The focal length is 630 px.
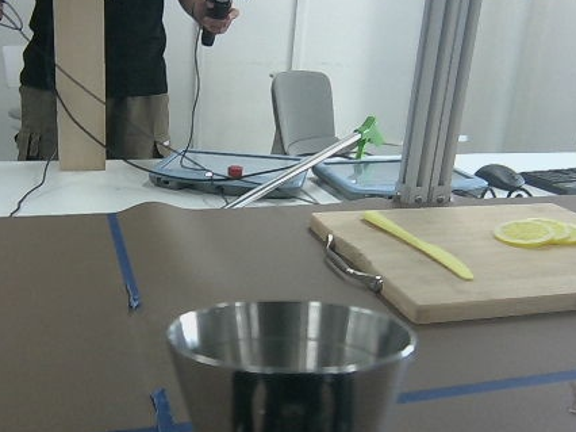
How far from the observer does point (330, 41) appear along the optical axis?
2716mm

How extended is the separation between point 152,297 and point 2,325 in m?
0.120

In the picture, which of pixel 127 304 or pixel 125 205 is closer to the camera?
pixel 127 304

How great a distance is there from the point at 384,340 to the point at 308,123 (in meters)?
2.054

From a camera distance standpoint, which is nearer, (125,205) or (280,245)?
(280,245)

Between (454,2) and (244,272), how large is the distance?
412 millimetres

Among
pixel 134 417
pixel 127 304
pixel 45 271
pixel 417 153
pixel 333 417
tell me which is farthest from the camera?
pixel 417 153

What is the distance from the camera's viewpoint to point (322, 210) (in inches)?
30.37

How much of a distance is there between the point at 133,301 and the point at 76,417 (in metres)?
0.153

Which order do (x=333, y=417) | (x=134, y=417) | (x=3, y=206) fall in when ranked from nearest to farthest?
(x=333, y=417) < (x=134, y=417) < (x=3, y=206)

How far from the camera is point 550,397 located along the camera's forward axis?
16.76 inches

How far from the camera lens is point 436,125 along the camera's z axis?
2.574 feet

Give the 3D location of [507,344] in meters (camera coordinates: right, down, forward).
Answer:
(0.165, 0.097, 0.490)

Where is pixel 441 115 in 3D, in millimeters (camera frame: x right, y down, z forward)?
(185, -121, 782)

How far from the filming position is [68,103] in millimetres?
1209

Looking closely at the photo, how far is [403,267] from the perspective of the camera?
0.576 metres

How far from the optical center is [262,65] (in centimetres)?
264.9

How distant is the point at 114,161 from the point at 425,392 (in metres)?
1.066

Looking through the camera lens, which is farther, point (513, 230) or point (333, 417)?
point (513, 230)

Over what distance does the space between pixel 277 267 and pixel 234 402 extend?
41.2 centimetres

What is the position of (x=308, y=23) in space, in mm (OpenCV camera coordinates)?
(85, -803, 2656)

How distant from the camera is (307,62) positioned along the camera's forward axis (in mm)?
2709

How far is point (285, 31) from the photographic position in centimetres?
263.5
